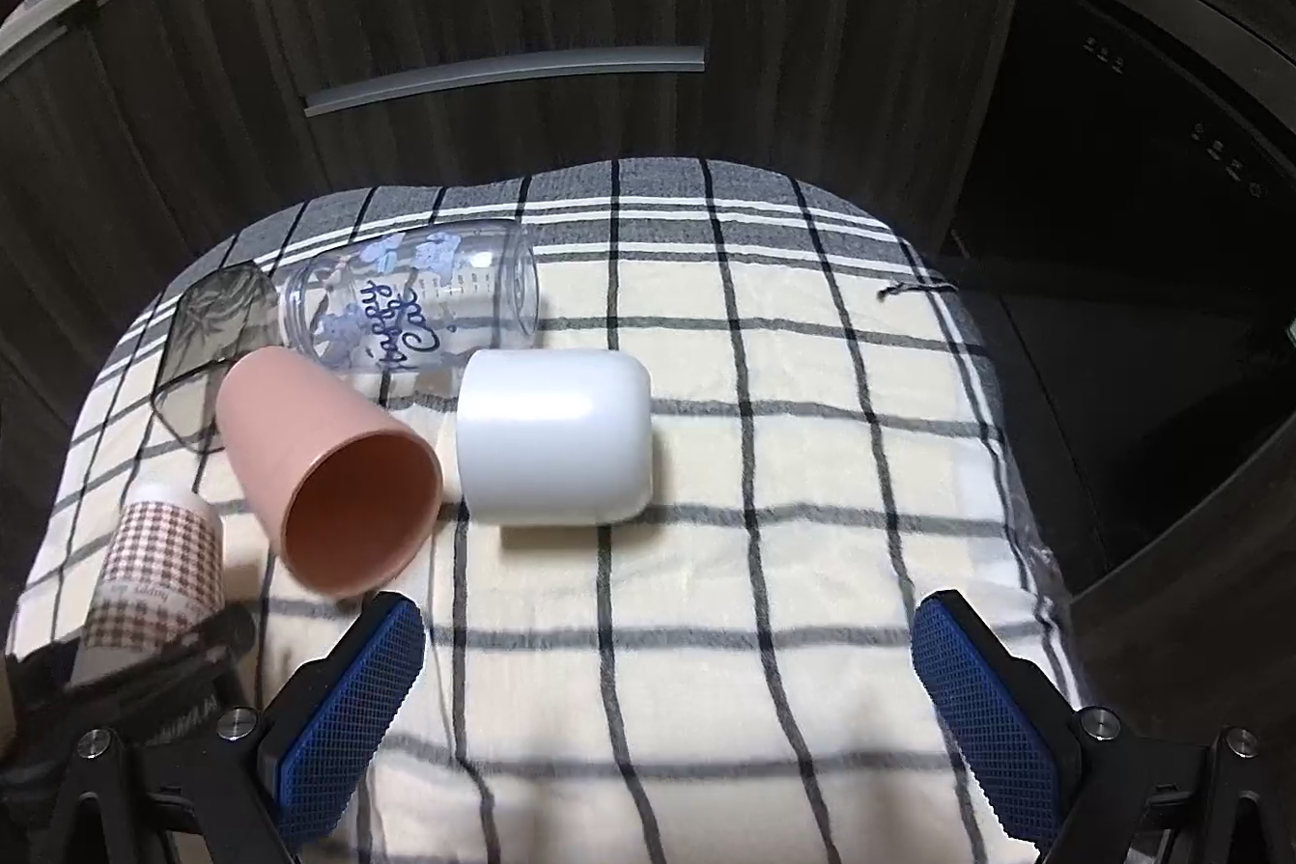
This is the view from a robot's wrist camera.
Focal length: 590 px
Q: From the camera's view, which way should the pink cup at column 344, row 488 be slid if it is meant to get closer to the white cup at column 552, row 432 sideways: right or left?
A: Right
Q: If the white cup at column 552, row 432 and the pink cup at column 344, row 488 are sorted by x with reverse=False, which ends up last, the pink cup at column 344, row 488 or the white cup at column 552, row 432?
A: The white cup
